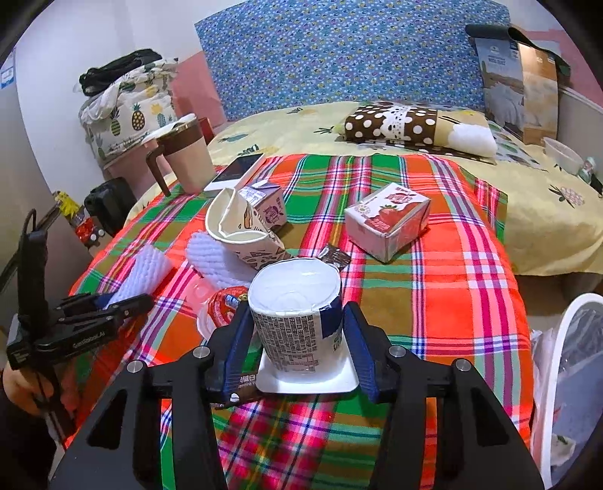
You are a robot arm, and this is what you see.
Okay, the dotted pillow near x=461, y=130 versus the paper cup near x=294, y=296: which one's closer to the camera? the paper cup
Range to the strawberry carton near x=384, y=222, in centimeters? 18.5cm
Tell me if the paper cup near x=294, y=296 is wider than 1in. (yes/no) yes
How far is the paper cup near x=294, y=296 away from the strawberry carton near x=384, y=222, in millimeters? 117mm
